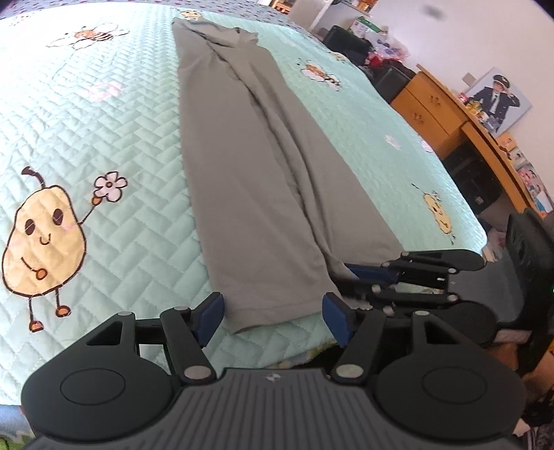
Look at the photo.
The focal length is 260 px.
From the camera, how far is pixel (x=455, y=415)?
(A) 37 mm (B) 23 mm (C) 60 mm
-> A
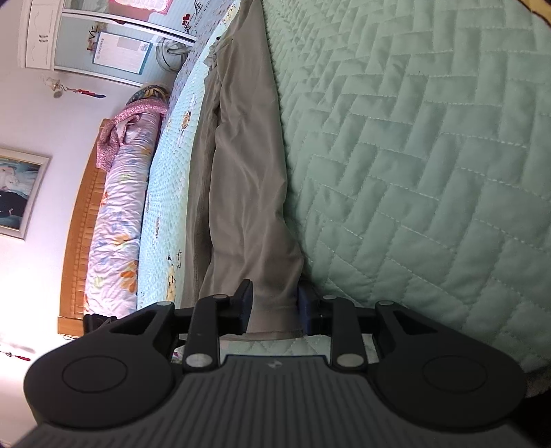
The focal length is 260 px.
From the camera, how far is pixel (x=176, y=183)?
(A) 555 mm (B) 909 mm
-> A
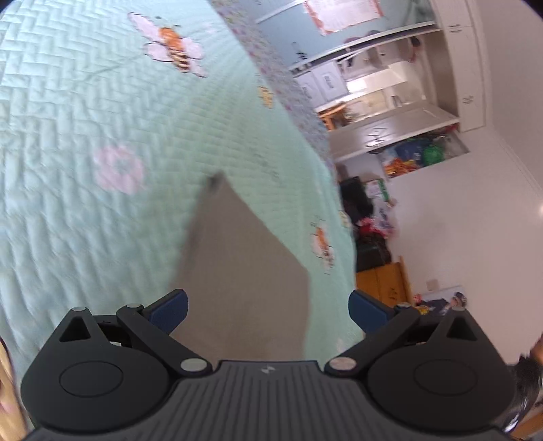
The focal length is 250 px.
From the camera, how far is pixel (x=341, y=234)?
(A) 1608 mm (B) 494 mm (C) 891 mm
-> C
